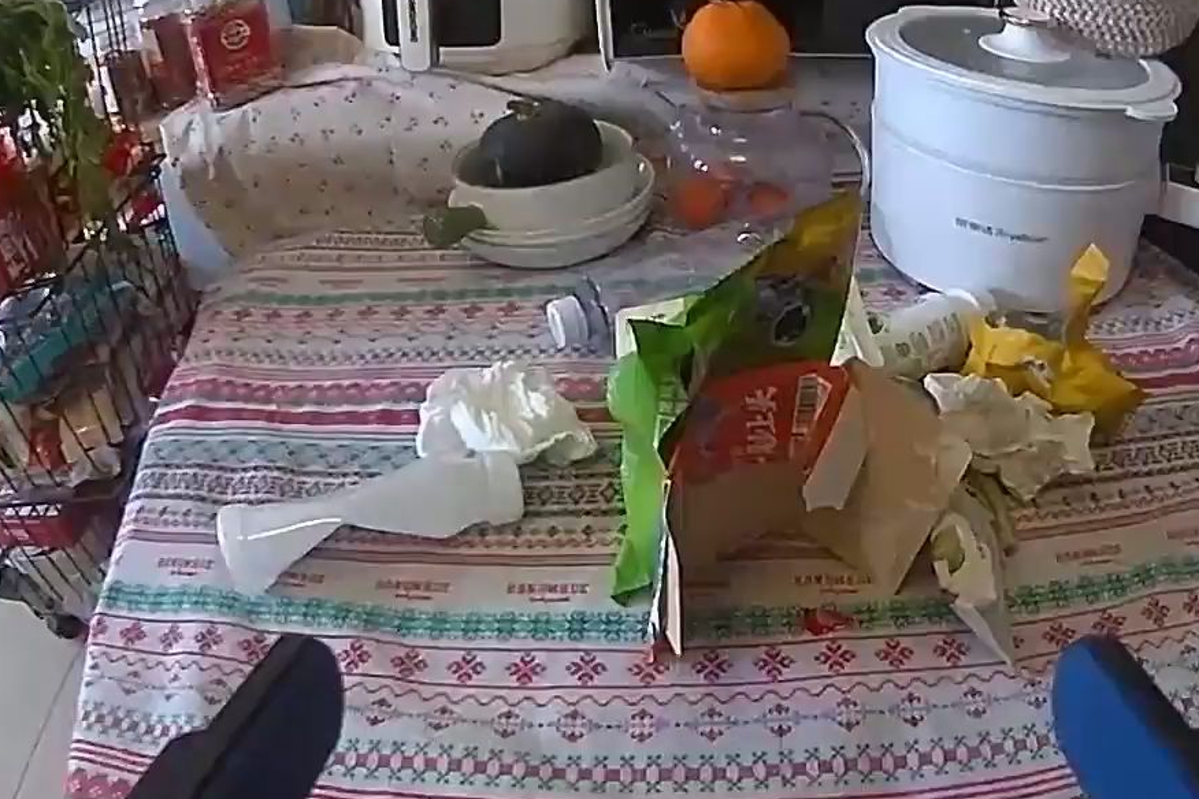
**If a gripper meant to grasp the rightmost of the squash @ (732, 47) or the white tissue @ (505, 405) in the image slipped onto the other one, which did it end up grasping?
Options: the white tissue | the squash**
the white tissue

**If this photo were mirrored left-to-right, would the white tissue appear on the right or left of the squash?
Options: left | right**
right

